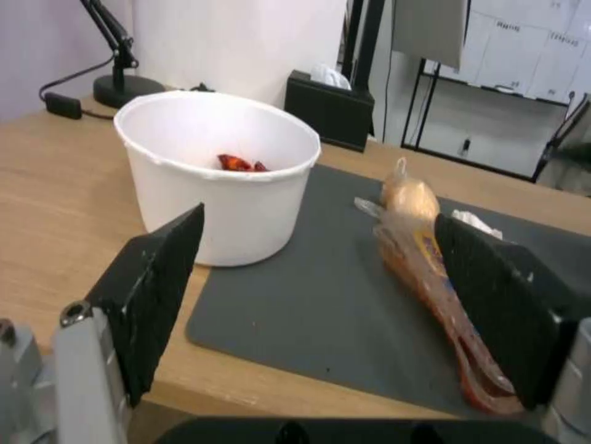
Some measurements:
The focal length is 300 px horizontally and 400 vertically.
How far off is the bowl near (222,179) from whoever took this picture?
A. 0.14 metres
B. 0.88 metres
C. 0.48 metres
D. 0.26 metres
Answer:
D
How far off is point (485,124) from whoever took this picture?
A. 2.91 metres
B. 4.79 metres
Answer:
A
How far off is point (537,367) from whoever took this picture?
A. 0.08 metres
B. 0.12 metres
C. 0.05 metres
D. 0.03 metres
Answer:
A
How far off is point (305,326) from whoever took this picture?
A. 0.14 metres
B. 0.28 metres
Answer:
B
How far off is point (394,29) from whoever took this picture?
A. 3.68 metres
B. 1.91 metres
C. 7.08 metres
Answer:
B
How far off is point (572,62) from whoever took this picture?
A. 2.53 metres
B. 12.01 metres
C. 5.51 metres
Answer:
A
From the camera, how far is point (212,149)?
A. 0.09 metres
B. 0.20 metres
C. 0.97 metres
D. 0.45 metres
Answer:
D
